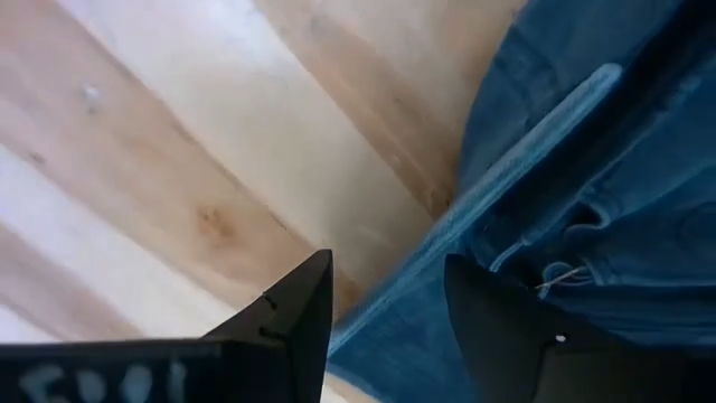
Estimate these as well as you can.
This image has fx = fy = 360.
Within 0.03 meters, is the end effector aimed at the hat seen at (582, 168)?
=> No
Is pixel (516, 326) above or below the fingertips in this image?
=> In the image, pixel (516, 326) is below the fingertips.
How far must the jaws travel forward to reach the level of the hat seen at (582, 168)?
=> Still 0.8 inches.
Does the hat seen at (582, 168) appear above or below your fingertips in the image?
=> In the image, the hat seen at (582, 168) is above the fingertips.
